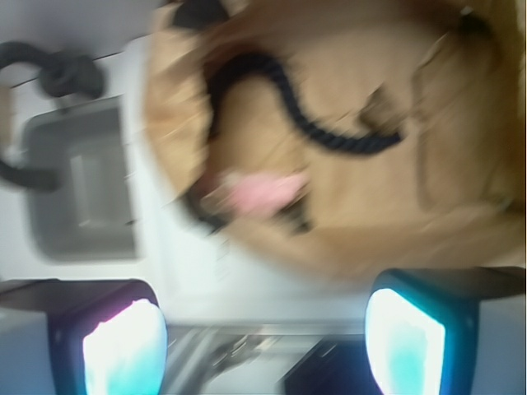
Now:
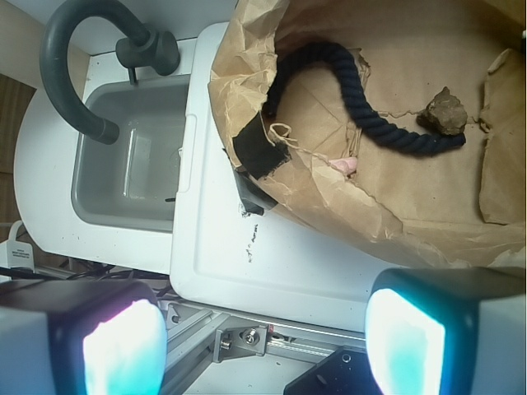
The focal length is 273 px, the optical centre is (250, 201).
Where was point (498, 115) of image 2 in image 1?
[435, 105]
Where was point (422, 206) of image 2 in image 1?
[371, 204]
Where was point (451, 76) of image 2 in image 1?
[386, 70]
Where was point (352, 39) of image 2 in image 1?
[281, 42]
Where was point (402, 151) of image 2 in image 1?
[346, 153]
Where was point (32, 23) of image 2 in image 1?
out of view
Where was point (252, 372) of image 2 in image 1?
[247, 369]
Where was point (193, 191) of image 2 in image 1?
[155, 222]
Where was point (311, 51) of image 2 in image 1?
[243, 62]
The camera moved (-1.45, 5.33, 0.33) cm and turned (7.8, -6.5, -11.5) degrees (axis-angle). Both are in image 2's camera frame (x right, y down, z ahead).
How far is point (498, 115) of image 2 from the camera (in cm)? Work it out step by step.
Same point in image 1: (435, 105)
Lens distortion: too large to triangulate
Estimated depth ≈ 20.2 cm
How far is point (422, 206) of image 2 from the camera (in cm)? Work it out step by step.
Same point in image 1: (371, 204)
Lens distortion: too large to triangulate
Estimated depth ≈ 22.0 cm
